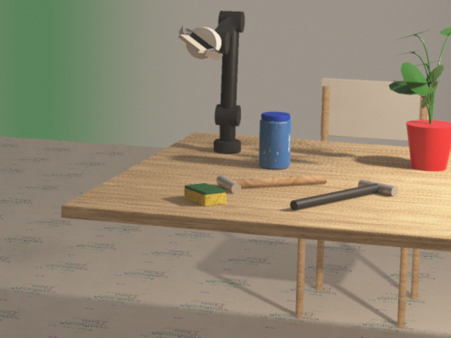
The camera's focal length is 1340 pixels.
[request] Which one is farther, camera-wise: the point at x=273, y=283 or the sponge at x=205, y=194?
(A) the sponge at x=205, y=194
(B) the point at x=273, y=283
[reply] (B)
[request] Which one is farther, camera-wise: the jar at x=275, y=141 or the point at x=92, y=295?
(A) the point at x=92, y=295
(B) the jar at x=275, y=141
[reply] (A)
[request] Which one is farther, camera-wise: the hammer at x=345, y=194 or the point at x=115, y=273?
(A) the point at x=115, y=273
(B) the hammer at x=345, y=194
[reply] (A)
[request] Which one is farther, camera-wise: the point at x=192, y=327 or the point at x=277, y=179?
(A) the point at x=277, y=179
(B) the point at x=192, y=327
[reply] (B)
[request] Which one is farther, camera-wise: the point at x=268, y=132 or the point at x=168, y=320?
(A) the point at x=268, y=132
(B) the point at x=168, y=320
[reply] (B)
